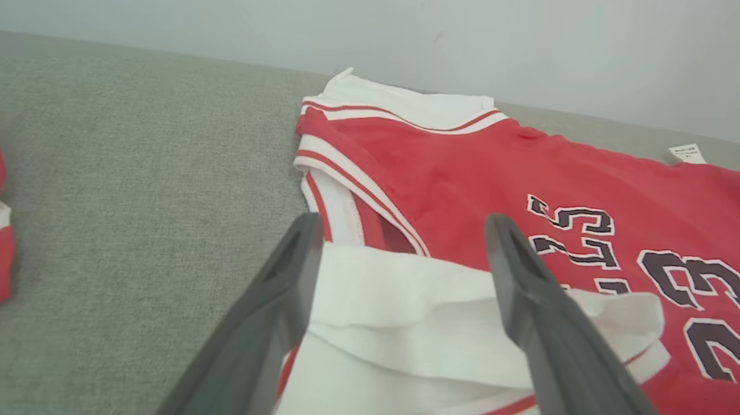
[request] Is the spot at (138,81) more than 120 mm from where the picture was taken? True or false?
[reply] true
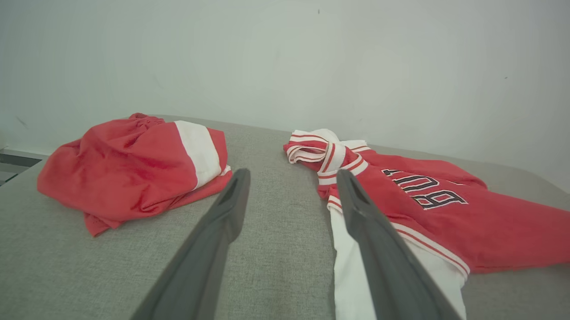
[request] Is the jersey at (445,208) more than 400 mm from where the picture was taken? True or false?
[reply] false
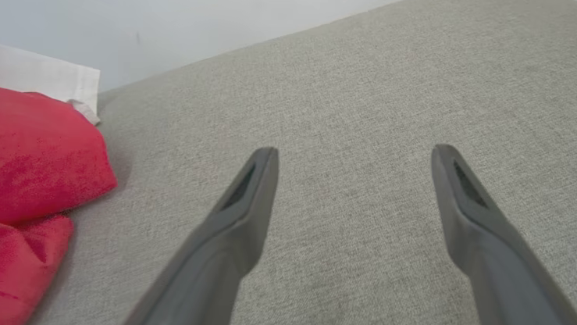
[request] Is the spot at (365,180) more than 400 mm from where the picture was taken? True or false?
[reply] false
